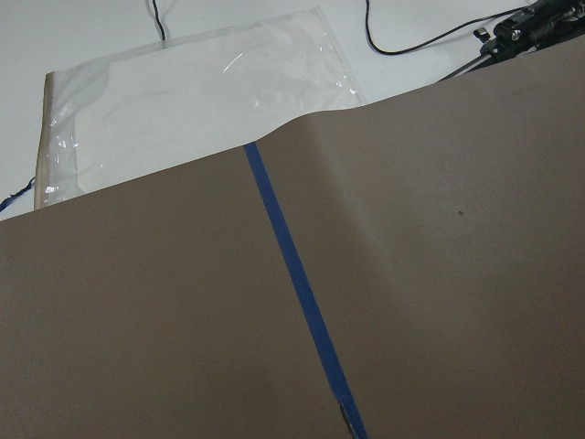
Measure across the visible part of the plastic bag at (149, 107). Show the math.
Real size ≈ 37.5 cm
Endpoints: (40, 142), (335, 50)
Size in the image = √((335 - 40)² + (142 - 50)²) = 309 px
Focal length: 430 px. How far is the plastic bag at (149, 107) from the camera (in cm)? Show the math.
Depth = focal length · real size / size in the image = 430 · 37.5 / 309 = 52.2 cm
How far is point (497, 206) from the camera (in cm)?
29.7
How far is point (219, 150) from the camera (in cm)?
47.6
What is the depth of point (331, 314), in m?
0.270
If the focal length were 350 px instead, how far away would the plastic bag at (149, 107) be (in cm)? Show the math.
Depth = focal length · real size / size in the image = 350 · 37.5 / 309 = 42.5 cm
